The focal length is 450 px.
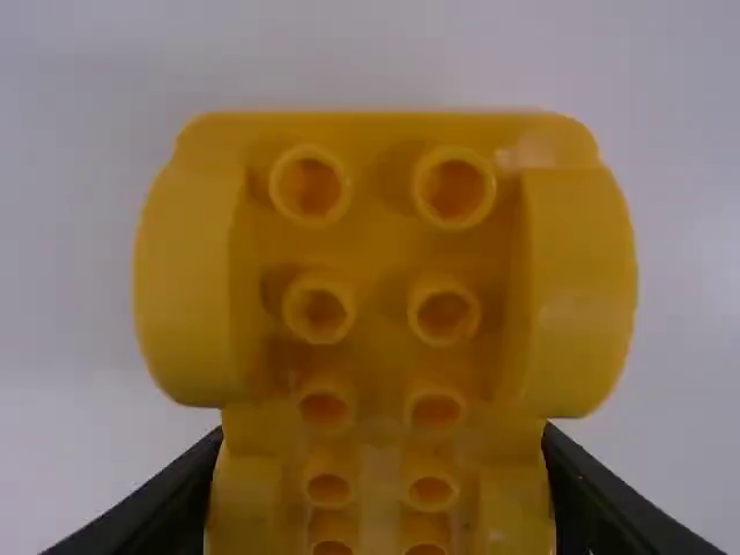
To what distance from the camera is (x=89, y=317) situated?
150 millimetres

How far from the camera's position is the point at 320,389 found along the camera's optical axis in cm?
6.6

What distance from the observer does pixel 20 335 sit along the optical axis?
15.2 centimetres

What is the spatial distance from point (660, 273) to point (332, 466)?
0.401 feet

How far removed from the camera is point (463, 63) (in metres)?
0.125

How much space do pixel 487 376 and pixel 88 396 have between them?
0.503 ft

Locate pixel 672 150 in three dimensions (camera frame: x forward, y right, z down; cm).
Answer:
(13.0, 8.5, -3.8)

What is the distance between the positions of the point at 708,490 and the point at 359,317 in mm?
174

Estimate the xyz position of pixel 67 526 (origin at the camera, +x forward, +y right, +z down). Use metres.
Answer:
(0.176, -0.123, 0.096)

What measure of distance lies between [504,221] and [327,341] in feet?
0.093

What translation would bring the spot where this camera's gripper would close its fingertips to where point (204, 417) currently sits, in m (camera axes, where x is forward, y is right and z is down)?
(0.065, -0.063, 0.014)

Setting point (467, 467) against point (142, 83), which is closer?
point (467, 467)

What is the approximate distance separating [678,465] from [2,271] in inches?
9.50

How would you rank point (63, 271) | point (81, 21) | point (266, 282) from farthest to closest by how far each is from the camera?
point (63, 271)
point (81, 21)
point (266, 282)

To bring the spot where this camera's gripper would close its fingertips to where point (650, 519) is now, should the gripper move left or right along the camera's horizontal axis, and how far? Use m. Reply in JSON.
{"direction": "right", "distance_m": 0.034}

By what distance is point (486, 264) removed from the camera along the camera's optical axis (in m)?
0.061

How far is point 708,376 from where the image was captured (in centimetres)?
15.0

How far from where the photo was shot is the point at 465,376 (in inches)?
2.61

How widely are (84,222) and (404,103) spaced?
0.105m

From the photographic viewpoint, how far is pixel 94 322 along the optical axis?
150 mm

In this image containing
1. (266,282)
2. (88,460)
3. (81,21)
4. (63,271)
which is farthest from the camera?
(88,460)

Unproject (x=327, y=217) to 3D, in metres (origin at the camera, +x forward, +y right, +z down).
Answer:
(0.056, -0.006, -0.008)

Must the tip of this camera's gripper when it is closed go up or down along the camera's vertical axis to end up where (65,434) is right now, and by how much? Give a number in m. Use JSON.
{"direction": "down", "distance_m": 0.021}

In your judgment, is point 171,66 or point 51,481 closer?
point 171,66

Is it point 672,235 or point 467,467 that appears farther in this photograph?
point 672,235

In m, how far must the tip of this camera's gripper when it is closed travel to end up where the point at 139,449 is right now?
0.116

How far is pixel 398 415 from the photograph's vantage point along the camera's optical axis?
0.070 m
